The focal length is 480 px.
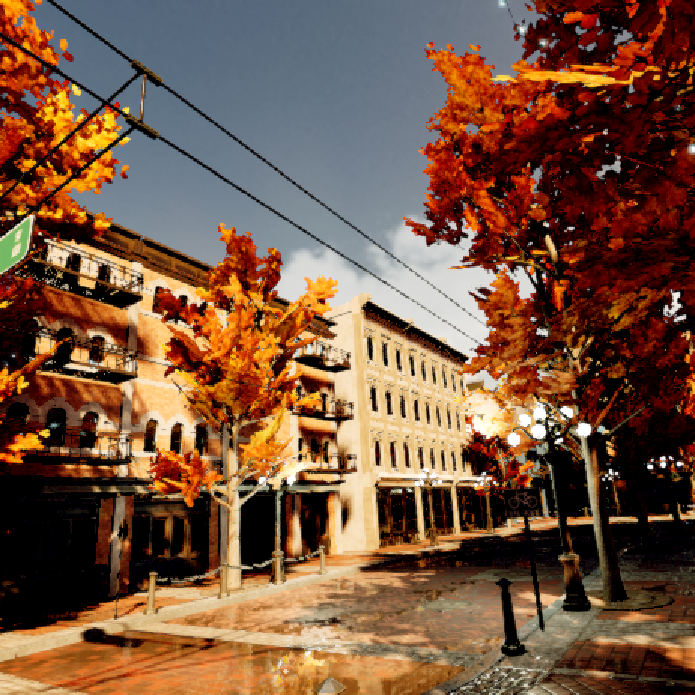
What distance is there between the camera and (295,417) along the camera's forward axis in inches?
885

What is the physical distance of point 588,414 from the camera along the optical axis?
8.30 metres

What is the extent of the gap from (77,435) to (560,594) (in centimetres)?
1270

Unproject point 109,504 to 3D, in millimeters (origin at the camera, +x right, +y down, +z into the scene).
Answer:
(-7242, 4856, 14995)

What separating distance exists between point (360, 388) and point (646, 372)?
18.5m

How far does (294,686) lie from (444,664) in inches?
76.0

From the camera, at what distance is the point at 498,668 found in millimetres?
5256

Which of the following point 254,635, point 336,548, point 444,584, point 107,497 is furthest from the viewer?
point 336,548

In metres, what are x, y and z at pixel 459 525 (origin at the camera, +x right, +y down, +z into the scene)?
(7.63, 12.07, 31.46)

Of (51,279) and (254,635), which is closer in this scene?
(254,635)

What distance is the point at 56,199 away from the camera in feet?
33.2

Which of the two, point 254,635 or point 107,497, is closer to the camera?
point 254,635

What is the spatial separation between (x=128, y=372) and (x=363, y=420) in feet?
43.7

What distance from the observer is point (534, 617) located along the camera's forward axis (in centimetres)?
736

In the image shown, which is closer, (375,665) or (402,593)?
(375,665)

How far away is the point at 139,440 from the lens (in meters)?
16.3

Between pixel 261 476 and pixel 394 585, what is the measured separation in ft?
16.8

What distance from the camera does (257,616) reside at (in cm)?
1017

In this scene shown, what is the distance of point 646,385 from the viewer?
8.72 meters

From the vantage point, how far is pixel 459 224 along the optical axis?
11322mm

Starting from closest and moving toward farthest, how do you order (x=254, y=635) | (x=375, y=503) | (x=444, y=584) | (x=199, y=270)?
1. (x=254, y=635)
2. (x=444, y=584)
3. (x=199, y=270)
4. (x=375, y=503)

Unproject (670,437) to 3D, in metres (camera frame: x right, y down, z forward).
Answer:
(9.75, 2.72, 13.81)

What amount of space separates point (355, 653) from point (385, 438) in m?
19.9
